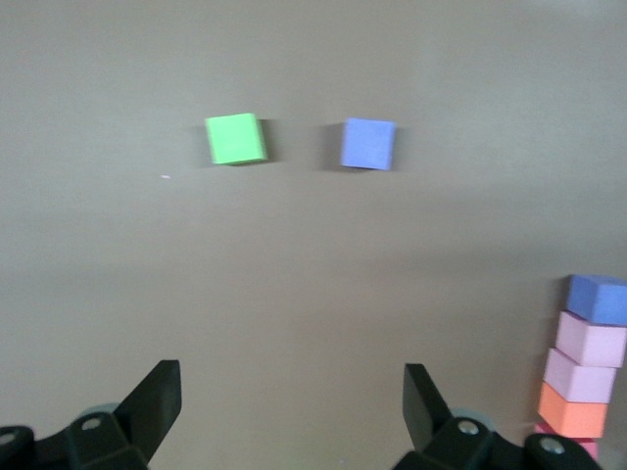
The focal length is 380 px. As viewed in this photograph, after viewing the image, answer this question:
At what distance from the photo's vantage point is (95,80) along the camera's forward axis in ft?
1.770

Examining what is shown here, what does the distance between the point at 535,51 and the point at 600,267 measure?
34.6cm

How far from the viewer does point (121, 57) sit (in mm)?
535

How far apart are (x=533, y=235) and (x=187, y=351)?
57.5 cm

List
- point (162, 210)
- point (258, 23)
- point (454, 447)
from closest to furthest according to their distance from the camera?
point (454, 447) → point (258, 23) → point (162, 210)

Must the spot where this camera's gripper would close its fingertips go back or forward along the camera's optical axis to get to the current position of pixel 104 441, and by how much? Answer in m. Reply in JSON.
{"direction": "back", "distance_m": 0.067}

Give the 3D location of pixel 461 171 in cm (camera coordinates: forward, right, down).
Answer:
(56.7, 21.8, -10.1)

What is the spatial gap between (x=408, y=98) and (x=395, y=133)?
0.173 feet

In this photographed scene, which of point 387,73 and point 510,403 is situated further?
point 510,403

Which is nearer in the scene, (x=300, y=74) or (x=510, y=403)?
(x=300, y=74)

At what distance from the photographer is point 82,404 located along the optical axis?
0.625 meters

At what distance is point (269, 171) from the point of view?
56.5 cm

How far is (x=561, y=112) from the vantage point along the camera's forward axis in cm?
55.3

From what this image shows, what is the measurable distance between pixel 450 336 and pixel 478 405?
0.137 m

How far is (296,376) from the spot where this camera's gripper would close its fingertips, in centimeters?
48.4

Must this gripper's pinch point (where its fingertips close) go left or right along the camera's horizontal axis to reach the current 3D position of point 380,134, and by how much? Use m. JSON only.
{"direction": "right", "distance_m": 0.094}

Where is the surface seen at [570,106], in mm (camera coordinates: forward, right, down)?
(551, 373, -195)

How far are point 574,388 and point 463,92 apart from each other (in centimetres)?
47.0

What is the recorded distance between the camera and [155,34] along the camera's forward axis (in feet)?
1.740

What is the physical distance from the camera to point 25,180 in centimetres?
56.3

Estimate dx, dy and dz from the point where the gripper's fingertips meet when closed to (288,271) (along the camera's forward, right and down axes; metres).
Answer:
(0.426, -0.033, -0.012)

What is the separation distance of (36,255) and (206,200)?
0.280m

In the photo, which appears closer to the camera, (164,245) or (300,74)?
(300,74)

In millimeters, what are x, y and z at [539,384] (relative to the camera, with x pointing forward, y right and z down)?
(627, 371, 242)

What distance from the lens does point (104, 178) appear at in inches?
22.17

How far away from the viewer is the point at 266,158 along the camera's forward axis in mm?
561

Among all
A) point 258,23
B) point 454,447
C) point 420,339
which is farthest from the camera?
point 420,339
